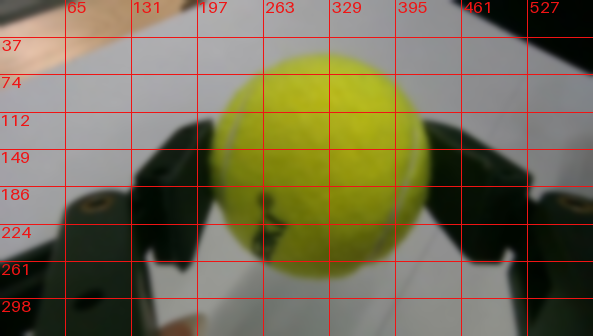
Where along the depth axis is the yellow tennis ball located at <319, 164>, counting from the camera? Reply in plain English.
I'd estimate 0.060 meters.
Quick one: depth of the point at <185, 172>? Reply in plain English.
The depth is 0.077 meters.
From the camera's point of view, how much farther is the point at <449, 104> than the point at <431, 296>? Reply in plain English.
Around 0.101 meters, I think.
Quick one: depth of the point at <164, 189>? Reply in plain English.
Somewhere near 0.070 meters.
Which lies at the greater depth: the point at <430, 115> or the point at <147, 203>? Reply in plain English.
The point at <430, 115>.
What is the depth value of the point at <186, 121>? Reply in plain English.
About 0.229 meters from the camera.
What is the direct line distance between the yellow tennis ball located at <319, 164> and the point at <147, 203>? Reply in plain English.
About 0.043 meters apart.
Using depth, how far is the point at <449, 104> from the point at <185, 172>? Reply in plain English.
approx 0.284 meters
